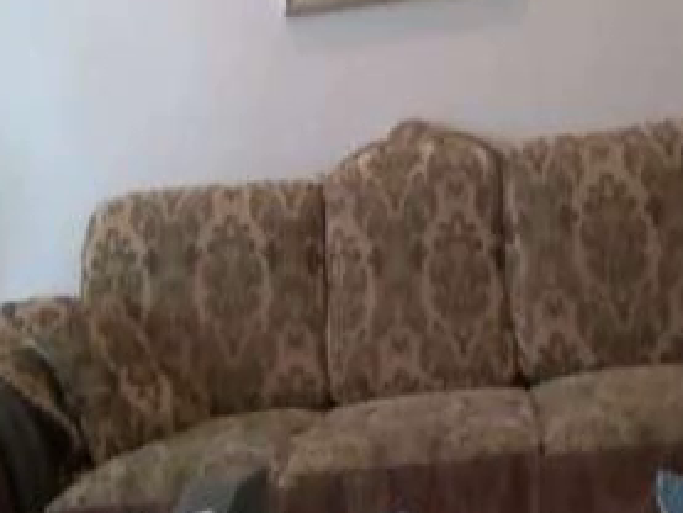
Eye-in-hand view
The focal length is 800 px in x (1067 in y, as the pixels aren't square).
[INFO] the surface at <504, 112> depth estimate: 2565 millimetres.
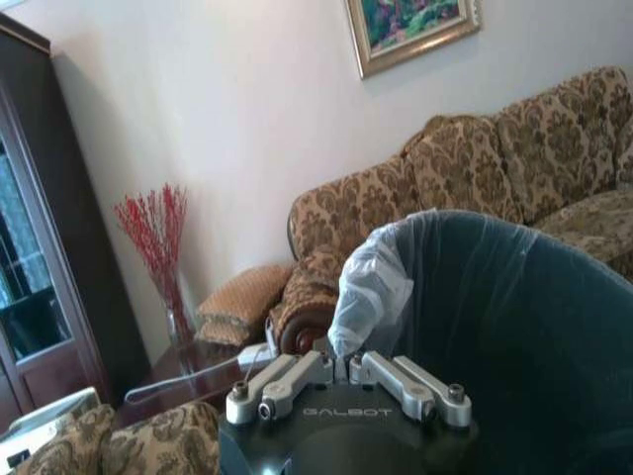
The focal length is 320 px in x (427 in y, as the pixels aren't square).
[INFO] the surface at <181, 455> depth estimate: 762 millimetres.
